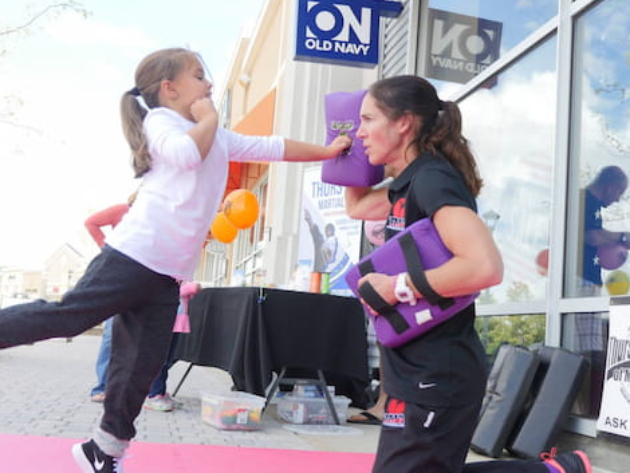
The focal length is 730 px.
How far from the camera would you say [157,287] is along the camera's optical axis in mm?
2376

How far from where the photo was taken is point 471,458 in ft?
13.3

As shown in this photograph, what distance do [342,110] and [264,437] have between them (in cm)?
234

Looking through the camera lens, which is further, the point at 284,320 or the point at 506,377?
the point at 284,320

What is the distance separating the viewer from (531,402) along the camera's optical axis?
408 centimetres

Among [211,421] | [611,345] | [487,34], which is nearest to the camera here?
[611,345]

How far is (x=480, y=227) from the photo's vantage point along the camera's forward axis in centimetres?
209

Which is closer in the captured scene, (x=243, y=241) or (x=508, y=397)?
(x=508, y=397)

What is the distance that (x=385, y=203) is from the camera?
9.17 ft

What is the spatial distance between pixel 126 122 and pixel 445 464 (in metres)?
1.50

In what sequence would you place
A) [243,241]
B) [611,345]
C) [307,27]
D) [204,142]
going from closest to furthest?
1. [204,142]
2. [611,345]
3. [307,27]
4. [243,241]

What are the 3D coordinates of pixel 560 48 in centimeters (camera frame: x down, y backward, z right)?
(-119, -469, 155)

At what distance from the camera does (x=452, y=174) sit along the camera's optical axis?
2227 millimetres

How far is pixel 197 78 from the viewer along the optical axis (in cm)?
252

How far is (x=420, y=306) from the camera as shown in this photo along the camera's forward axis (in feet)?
7.01

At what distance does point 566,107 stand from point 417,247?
2839 millimetres

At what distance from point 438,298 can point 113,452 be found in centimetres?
117

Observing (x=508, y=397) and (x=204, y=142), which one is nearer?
(x=204, y=142)

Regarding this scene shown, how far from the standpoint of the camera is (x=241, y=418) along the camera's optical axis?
4565mm

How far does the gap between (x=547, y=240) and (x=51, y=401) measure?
3.73 m

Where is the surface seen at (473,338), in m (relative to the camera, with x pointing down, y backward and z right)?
(0.32, -2.29, 0.49)

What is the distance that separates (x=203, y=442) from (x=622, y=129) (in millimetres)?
2900

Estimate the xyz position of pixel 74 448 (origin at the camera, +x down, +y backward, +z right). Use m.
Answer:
(0.70, -2.40, -0.80)
